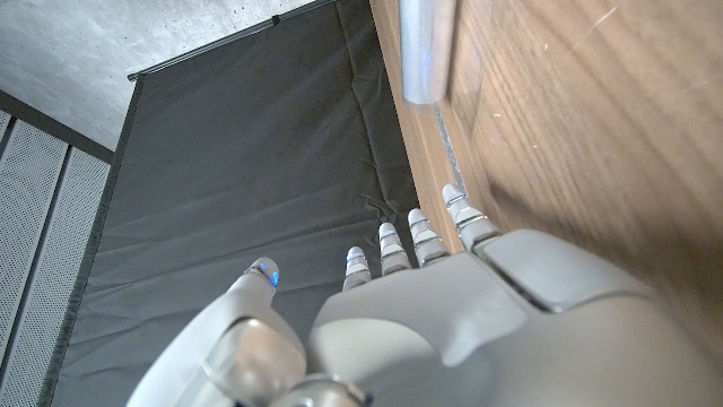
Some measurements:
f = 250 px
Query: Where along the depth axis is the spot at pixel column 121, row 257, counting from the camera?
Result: Roughly 64.8 cm from the viewpoint.
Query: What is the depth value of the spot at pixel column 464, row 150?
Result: 24.5 cm or so.
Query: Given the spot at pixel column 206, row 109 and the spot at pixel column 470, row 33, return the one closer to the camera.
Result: The spot at pixel column 470, row 33 sits closer.
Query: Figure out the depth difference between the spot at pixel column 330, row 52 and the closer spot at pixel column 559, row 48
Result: The spot at pixel column 330, row 52 is farther by 65.3 cm.
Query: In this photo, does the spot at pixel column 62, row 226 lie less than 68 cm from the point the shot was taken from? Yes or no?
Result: no
